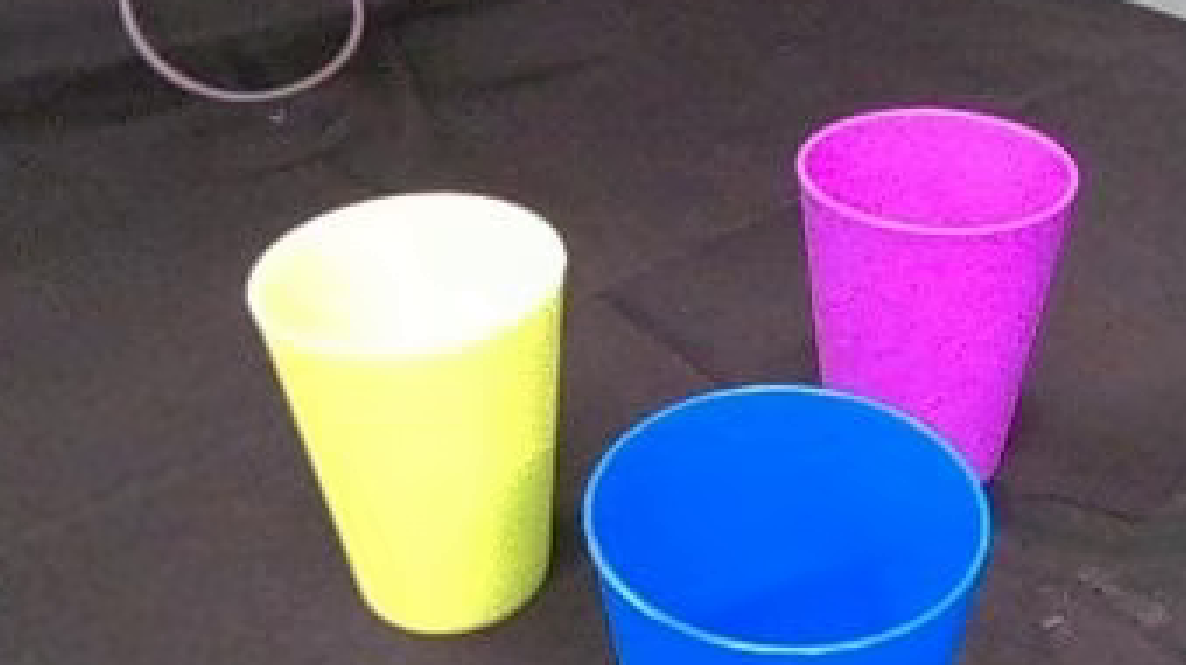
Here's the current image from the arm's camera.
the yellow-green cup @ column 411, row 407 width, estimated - 5.3 cm
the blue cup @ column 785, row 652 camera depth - 18.8 cm
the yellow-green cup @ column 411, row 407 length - 9.6 cm
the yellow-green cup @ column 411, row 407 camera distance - 26.1 cm
